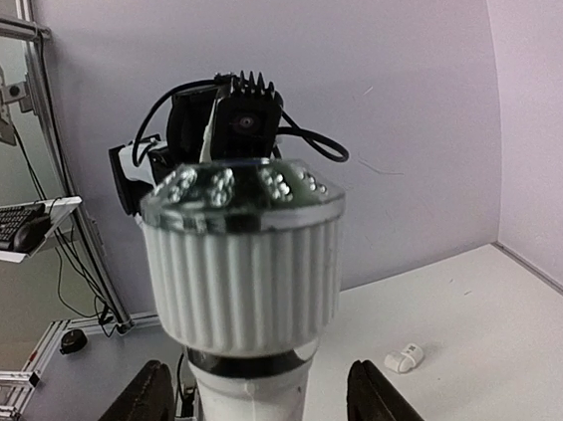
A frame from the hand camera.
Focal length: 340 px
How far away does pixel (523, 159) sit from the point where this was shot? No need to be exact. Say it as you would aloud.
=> Seventy-three centimetres
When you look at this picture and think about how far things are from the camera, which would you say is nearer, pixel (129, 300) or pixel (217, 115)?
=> Pixel (217, 115)
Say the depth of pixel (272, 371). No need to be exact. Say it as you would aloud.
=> Six centimetres
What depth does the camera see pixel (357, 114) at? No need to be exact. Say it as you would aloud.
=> Seventy-three centimetres
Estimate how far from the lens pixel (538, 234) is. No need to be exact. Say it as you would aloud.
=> Seventy-two centimetres
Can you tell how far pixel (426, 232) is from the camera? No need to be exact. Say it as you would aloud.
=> Eighty-six centimetres
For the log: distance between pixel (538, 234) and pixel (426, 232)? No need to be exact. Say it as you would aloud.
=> Thirty-one centimetres
